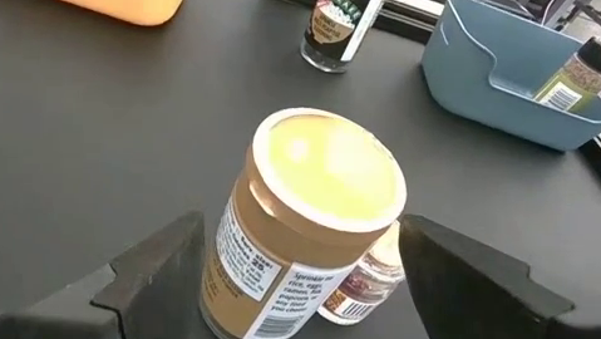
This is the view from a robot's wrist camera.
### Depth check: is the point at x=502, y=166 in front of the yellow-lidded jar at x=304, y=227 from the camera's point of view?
nope

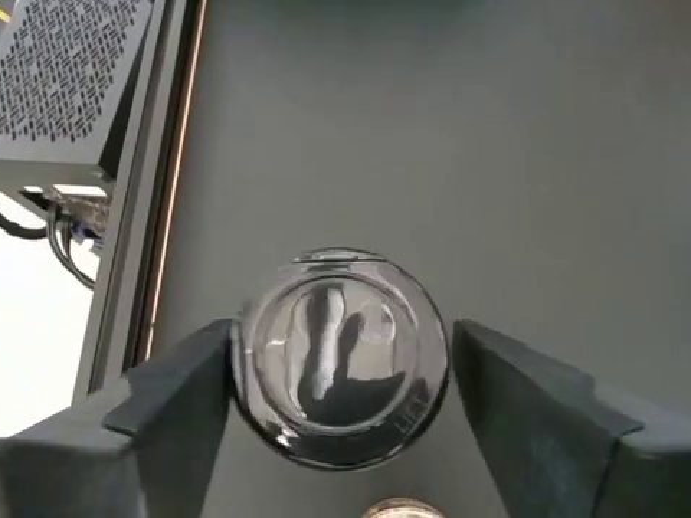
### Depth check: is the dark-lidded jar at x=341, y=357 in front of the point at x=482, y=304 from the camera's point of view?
yep

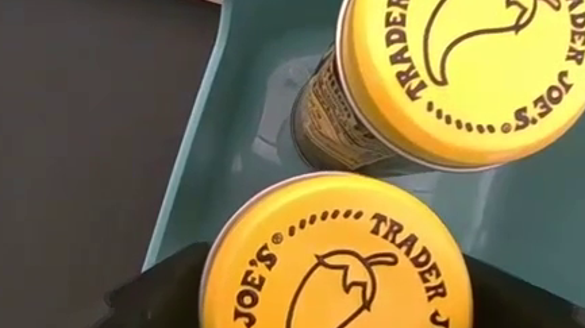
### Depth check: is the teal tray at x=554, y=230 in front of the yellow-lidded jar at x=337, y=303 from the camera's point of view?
nope

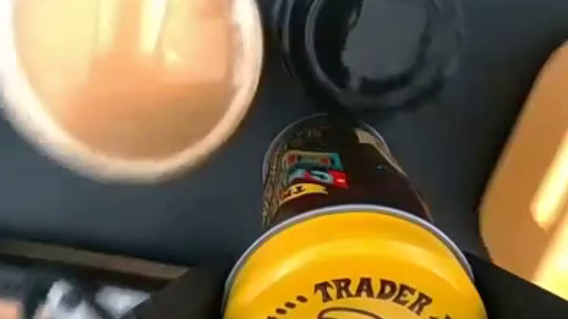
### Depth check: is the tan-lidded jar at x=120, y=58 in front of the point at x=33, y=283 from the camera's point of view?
yep

